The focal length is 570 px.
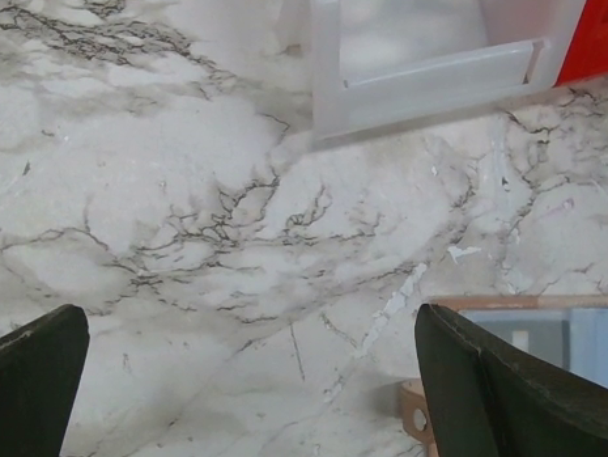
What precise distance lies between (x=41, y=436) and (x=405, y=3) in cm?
26.4

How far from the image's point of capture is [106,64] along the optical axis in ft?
0.90

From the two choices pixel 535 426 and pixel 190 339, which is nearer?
pixel 535 426

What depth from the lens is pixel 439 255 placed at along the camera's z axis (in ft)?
0.97

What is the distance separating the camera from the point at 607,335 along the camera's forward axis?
0.972 ft

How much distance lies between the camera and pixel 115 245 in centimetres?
26.9

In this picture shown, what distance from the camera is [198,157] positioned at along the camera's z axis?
27.8 cm

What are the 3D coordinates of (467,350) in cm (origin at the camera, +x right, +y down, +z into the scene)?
(3.2, 2.4, 11.3)

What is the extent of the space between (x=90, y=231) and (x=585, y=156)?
0.26 meters

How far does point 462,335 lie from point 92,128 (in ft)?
0.70

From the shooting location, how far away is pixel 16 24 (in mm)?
266

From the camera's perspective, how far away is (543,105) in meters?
0.31

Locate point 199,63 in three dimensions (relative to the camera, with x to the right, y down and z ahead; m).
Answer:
(-0.052, -0.081, 0.280)

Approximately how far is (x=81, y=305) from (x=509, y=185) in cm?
22.6

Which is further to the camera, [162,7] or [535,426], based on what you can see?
[162,7]

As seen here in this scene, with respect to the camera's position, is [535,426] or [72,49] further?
[72,49]

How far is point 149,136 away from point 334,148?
0.09m

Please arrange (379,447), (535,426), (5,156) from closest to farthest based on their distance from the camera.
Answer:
(535,426) → (5,156) → (379,447)

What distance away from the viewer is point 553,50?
0.26 meters

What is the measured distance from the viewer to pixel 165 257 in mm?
273

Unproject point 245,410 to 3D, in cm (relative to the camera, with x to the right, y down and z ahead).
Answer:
(-2.9, 9.0, 27.6)

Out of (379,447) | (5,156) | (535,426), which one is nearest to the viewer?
(535,426)

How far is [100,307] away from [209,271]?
0.06 m
